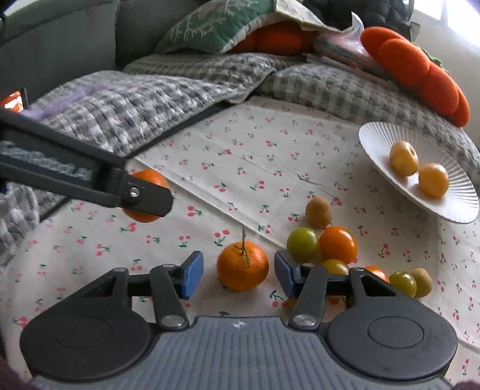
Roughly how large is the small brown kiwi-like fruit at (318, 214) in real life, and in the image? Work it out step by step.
True span ≈ 2.9 cm
Opposite edges: (318, 196), (318, 227)
Apparent span = 227 - 196 = 31 px
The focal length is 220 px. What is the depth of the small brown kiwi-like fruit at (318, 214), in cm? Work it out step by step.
Depth = focal length · true span / apparent span = 220 · 2.9 / 31 = 20.6 cm
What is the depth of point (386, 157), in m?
0.266
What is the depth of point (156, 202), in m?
0.119
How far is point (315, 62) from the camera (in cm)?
45.5
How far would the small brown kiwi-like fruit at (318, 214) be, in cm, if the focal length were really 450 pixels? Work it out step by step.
Depth = focal length · true span / apparent span = 450 · 2.9 / 31 = 42.1 cm
